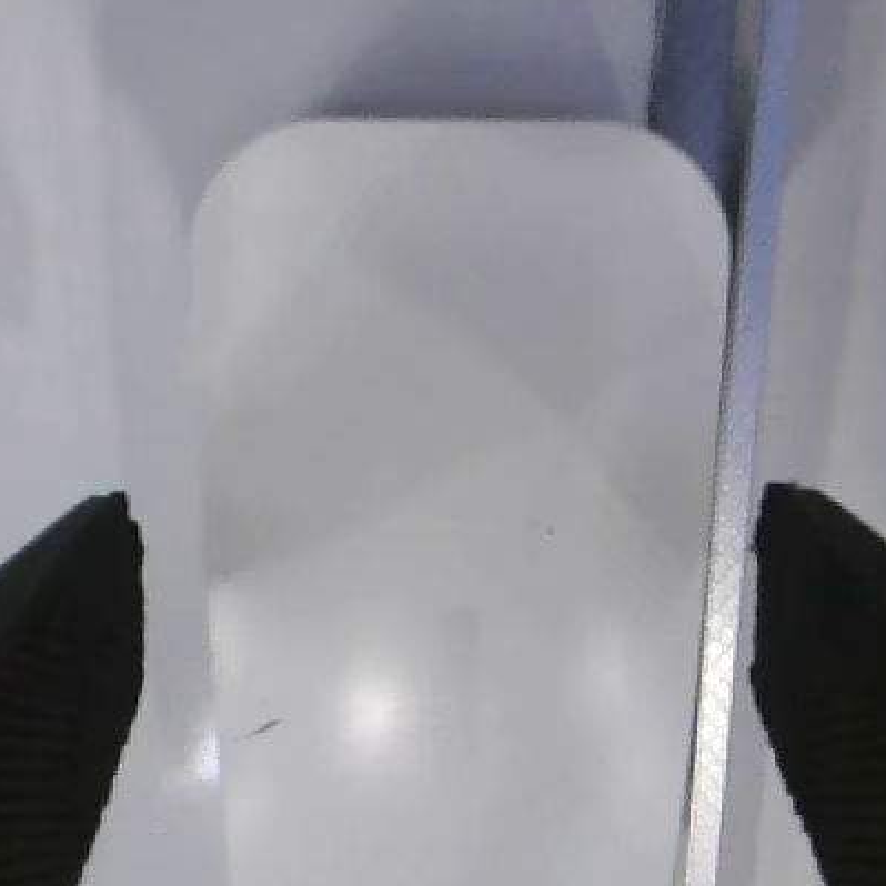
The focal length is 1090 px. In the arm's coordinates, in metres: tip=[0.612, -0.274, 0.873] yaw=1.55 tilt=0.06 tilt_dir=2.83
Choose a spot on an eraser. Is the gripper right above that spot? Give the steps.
Eraser: pixel (451, 351)
Where the gripper would land: (442, 510)
Gap right in the picture ≈ 0.001 m
Gap up in the picture ≈ 0.020 m
Picture right, in the arm's axes = (cos(yaw), sin(yaw)) = (cos(1.55), sin(1.55)) = (0.021, 1.000)
Picture up, in the arm's axes = (-sin(yaw), cos(yaw)) = (-1.000, 0.021)
Move = gap right × picture right + gap up × picture up = 0.001 × (0.021, 1.000) + 0.020 × (-1.000, 0.021) = (-0.020, 0.001) m
New position = tip + move = (0.612, -0.274) + (-0.020, 0.001) = (0.592, -0.273) m
Distance to move = √((-0.020)² + 0.001²) = 0.02002 m
Lined up (within 0.02 m)? 0.02002 ≥ 0.02, so no
